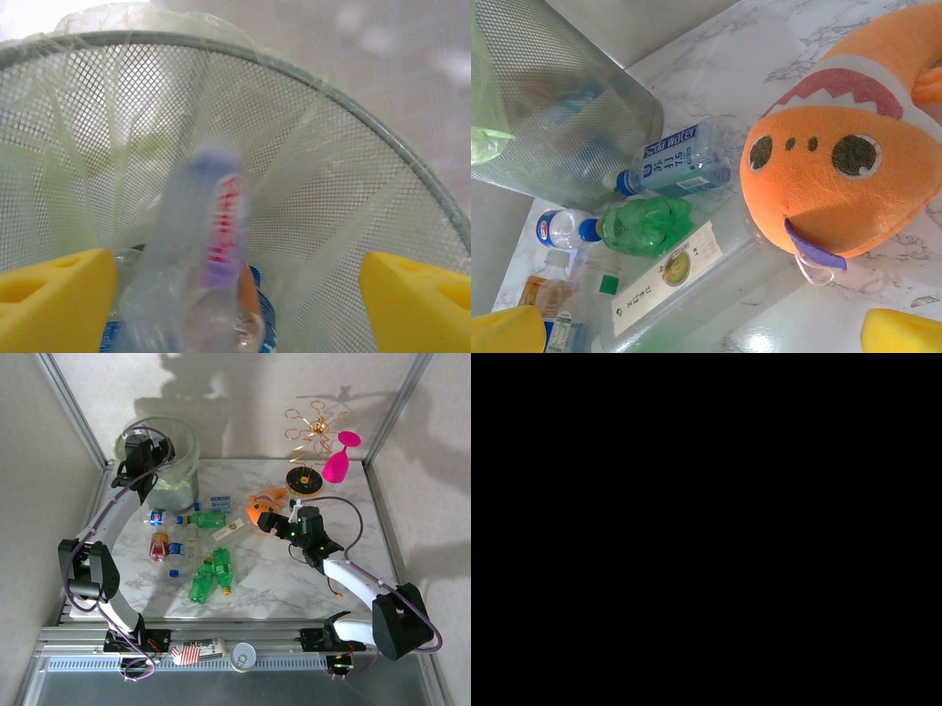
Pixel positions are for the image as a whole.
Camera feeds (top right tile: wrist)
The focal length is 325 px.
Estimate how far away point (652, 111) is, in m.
0.452
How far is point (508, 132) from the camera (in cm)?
31.2
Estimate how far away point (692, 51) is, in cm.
48.4
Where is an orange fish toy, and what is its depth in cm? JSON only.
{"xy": [841, 156], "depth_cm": 16.4}
